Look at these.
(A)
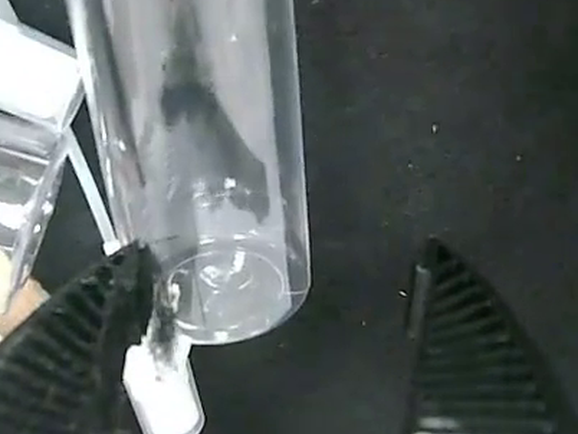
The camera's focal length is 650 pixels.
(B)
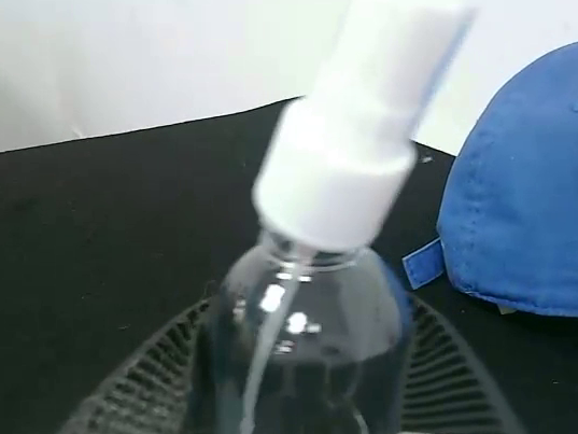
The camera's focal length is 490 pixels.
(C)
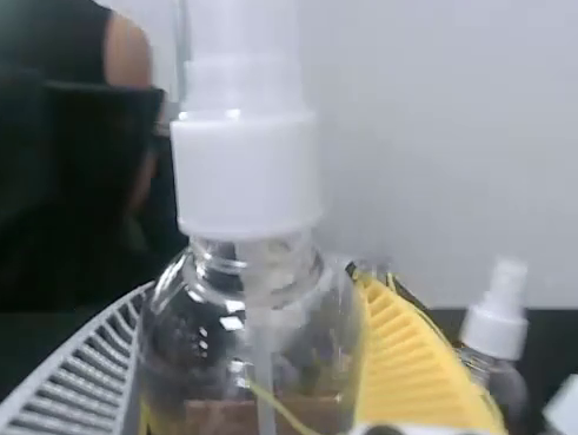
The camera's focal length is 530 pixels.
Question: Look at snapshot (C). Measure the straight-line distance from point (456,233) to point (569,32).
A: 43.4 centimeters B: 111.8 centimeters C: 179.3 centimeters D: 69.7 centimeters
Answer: A

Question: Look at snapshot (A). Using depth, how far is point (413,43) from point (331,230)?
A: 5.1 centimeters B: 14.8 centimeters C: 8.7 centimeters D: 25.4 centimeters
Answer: A

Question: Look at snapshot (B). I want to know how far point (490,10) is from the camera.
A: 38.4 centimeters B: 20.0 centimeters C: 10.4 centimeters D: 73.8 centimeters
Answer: A

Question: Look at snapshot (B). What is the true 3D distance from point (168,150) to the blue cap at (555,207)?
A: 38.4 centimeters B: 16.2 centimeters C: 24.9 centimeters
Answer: C

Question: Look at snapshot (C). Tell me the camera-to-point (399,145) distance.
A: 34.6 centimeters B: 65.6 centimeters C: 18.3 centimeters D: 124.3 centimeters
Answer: D

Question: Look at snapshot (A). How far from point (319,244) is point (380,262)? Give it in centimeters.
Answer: 1.7 centimeters

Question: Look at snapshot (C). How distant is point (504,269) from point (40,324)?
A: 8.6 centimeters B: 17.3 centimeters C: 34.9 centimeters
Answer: C

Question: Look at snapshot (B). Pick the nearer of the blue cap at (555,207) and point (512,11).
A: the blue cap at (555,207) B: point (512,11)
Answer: A

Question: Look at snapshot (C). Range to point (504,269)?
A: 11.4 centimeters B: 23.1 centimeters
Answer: B

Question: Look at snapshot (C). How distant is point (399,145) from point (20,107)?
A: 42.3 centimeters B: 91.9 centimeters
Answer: B

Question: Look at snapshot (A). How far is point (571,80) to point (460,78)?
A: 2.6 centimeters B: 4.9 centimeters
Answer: A

